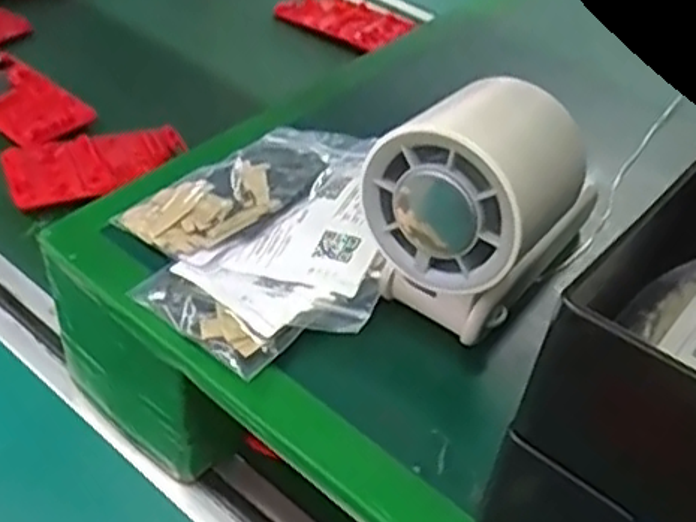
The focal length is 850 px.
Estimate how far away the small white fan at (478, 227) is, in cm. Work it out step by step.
Opposite edges: (553, 96), (383, 296)
Physical span ≈ 9.5 cm
Span in the image = √((553 - 383)² + (296 - 96)²) = 262 px
Depth = focal length × physical span / span in the image = 850 × 9.5 / 262 = 30.8 cm
